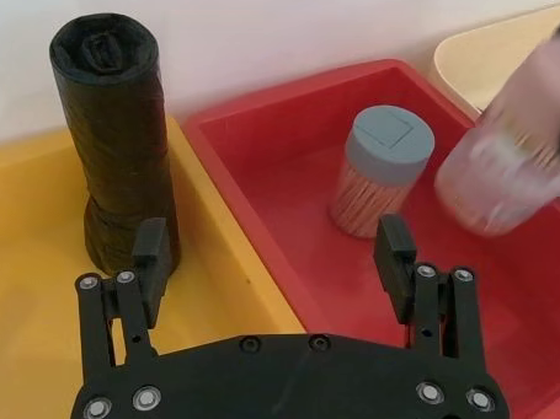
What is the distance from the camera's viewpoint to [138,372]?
0.367 feet

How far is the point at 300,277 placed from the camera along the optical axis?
0.32 meters

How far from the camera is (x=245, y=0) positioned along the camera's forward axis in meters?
0.28

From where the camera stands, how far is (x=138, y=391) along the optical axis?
0.353 feet

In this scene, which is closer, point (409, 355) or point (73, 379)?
point (409, 355)

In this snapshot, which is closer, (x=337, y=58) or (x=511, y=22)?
(x=337, y=58)

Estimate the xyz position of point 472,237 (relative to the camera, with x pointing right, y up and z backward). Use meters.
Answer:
(0.137, -0.020, -0.354)

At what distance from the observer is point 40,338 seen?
27.3 cm

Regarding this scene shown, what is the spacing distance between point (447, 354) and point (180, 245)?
0.687 ft

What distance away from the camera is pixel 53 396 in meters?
0.26

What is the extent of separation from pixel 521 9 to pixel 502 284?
25.3cm

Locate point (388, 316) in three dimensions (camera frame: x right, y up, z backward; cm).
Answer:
(6.8, -6.8, -31.5)

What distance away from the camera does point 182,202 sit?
296 millimetres

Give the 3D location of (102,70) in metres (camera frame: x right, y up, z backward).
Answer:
(-0.068, 0.053, -0.180)

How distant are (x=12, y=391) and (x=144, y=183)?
138 mm

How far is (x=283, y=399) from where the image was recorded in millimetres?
106

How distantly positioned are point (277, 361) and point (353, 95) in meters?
0.28

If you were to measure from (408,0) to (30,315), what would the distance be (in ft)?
1.08

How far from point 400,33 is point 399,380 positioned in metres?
0.32

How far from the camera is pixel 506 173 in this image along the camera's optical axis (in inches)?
7.39

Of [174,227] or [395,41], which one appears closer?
[174,227]

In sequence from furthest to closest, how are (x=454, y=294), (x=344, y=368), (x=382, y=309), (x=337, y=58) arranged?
(x=337, y=58) → (x=382, y=309) → (x=454, y=294) → (x=344, y=368)

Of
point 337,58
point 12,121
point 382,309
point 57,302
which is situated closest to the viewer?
point 12,121
